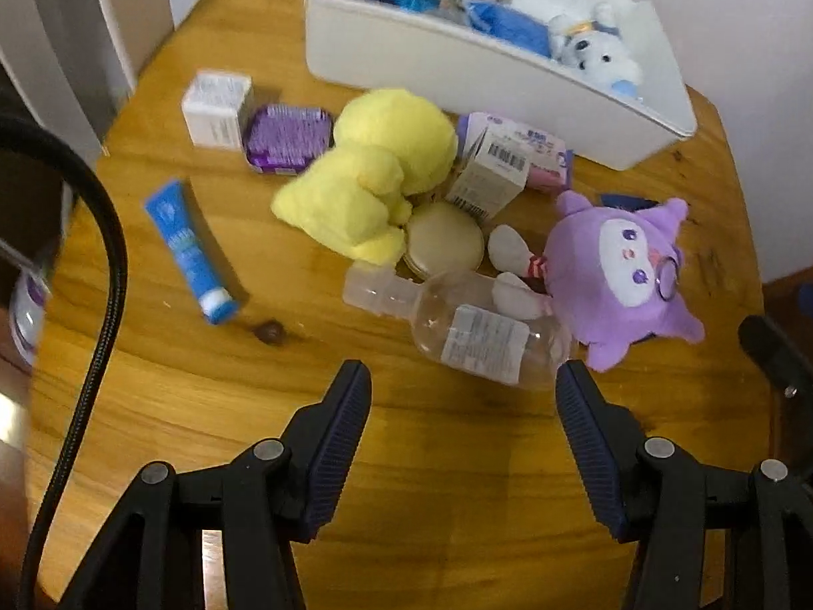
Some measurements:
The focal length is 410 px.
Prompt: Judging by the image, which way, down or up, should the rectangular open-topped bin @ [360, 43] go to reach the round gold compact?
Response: down

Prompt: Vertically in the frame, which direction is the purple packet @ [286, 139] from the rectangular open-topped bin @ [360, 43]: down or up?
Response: down

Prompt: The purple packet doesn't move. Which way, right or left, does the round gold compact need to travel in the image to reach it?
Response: left

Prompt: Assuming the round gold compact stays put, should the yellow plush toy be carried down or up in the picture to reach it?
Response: down

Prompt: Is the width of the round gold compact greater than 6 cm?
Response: No.

